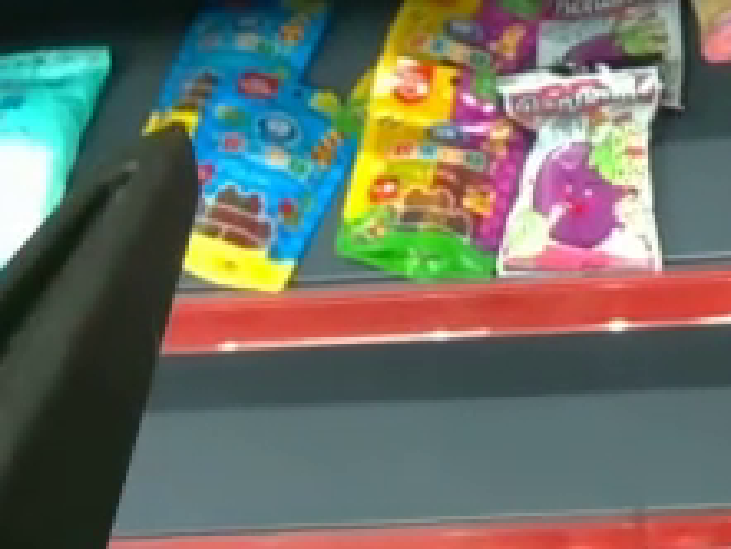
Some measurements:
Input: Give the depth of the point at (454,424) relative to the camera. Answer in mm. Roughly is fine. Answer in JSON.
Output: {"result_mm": 1038}
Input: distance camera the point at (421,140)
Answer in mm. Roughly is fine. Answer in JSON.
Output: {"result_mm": 734}
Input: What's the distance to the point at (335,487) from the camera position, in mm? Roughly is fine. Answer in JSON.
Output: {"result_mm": 1047}
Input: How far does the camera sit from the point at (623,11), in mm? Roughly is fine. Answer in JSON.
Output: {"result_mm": 748}
